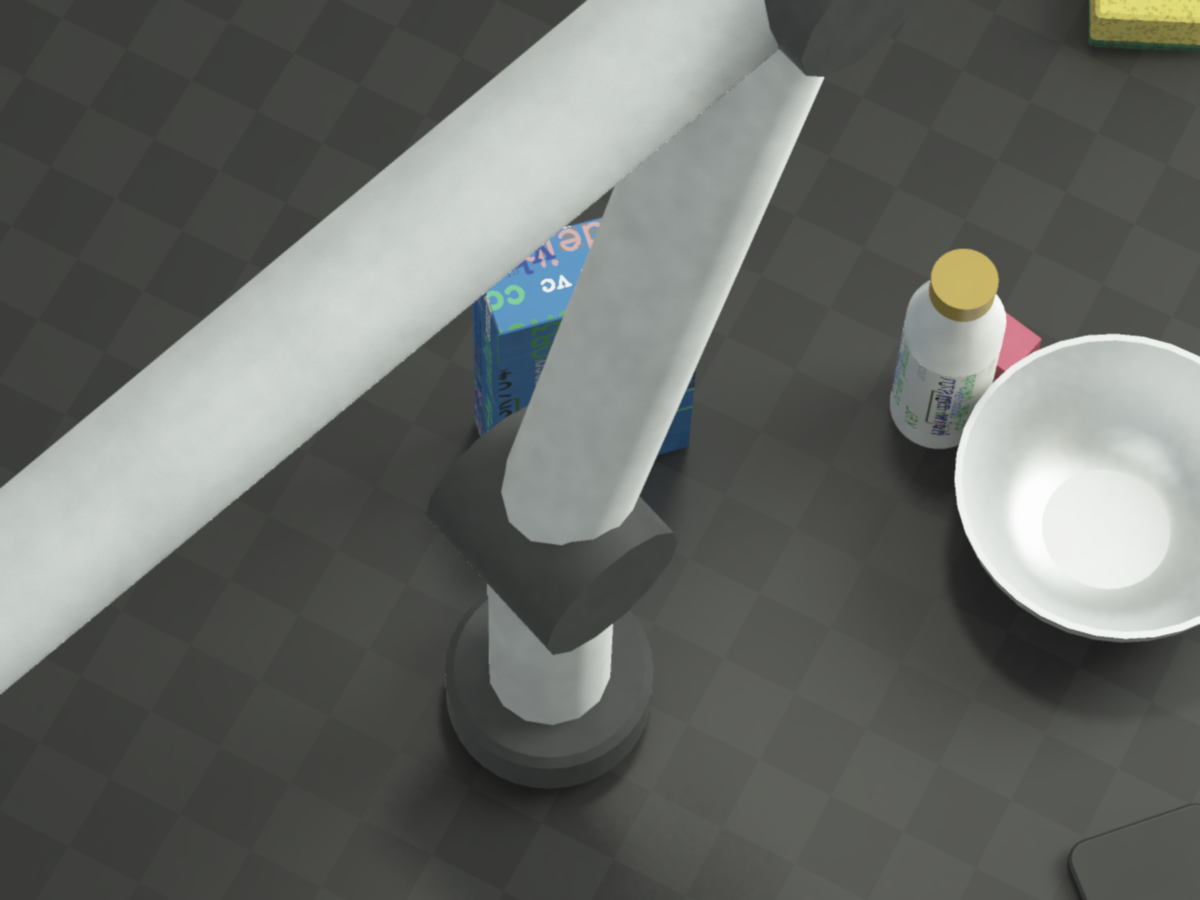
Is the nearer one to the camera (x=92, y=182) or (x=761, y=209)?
(x=761, y=209)

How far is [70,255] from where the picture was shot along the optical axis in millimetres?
2053

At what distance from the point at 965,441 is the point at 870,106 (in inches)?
8.47

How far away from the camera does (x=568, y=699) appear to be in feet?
6.23

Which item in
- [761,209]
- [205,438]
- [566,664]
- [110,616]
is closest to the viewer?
[205,438]

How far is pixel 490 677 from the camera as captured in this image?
6.311 ft

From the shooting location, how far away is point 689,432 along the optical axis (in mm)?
2002

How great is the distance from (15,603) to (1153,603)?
0.68 meters

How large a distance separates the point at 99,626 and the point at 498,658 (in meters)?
0.21

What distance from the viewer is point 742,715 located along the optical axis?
1964mm

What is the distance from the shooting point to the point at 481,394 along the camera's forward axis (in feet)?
6.45

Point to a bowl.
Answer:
[1090, 486]

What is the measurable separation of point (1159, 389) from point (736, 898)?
0.31 meters

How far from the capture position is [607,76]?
145.6 centimetres

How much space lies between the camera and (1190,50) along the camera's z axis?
2.11 meters

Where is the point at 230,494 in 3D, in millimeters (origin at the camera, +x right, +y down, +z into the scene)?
(-128, 15, 1484)

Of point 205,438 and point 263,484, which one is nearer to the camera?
point 205,438

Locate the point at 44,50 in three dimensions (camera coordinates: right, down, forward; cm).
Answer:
(-27.3, -19.6, 209.7)
